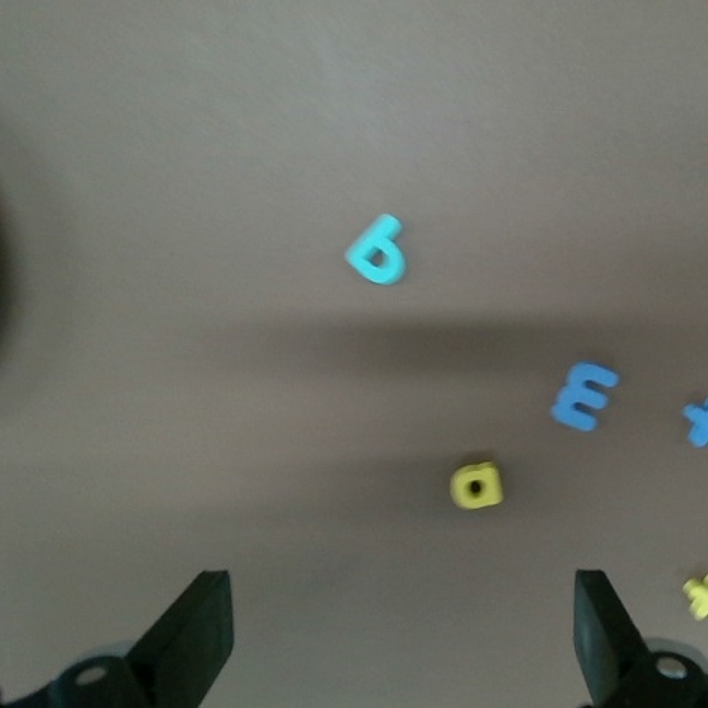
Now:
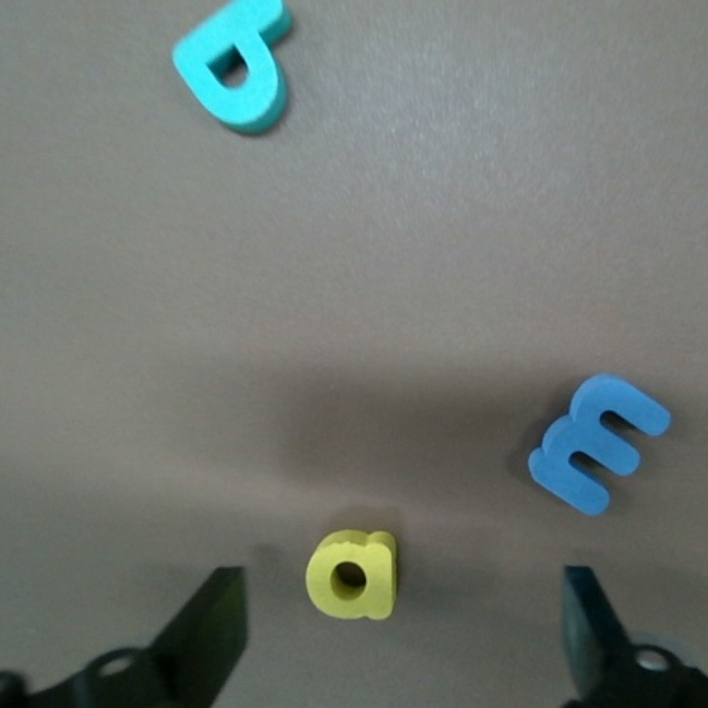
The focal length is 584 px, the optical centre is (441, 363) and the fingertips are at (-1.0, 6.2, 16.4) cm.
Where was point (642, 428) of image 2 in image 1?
[606, 384]
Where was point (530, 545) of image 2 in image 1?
[561, 452]
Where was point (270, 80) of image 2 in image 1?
[397, 259]
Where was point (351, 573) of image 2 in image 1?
[476, 484]
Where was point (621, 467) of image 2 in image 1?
[599, 405]
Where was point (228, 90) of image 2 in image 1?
[376, 268]
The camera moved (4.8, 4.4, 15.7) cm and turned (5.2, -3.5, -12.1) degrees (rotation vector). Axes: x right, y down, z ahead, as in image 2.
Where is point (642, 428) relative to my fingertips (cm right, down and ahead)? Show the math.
Match in image 1: (606, 384)
Lens distortion: small
Corrected for the turn = (606, 384) rotated by (-5.2, 3.5, 12.1) degrees = (633, 477)
Parallax in y = 477 - 428 = 49 px
Pixels from centre = 477 - 363 = 114 px
Depth = (focal length * move down - pixels from centre * move ahead) / parallax = (584 * 4.4 - 114 * 15.7) / 49 = (2569.6 - 1789.8) / 49 = 779.8 / 49 = 15.9 cm
Right of the camera = (x - centre x) * depth / focal length = (642 - 441) * 15.9 / 584 = 5.5 cm
Down from the camera = (y - centre y) * depth / focal length = (428 - 363) * 15.9 / 584 = 1.8 cm
Offset = (right, down, depth) - fingertips = (5.5, 1.8, 15.9) - (-1.0, 6.2, 16.4) = (6.5, -4.4, -0.5) cm
Is that point where the fingertips would close? no
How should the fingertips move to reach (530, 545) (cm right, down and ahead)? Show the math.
Match in image 1: (561, 452)
Lens distortion: small
Corrected for the turn = (561, 452) rotated by (-5.2, 3.5, 12.1) degrees = (573, 536)
Parallax in x = 573 - 530 = 43 px
Pixels from centre = 573 - 441 = 132 px
Depth = (focal length * move right - pixels from centre * move ahead) / parallax = (584 * 4.8 - 132 * 15.7) / 43 = (2803.2 - 2072.4) / 43 = 730.8 / 43 = 17.0 cm
Right of the camera = (x - centre x) * depth / focal length = (530 - 441) * 17.0 / 584 = 2.6 cm
Down from the camera = (y - centre y) * depth / focal length = (545 - 363) * 17.0 / 584 = 5.3 cm
Offset = (right, down, depth) - fingertips = (2.6, 5.3, 17.0) - (-1.0, 6.2, 16.4) = (3.6, -0.9, 0.6) cm
Is that point where the fingertips would close? maybe
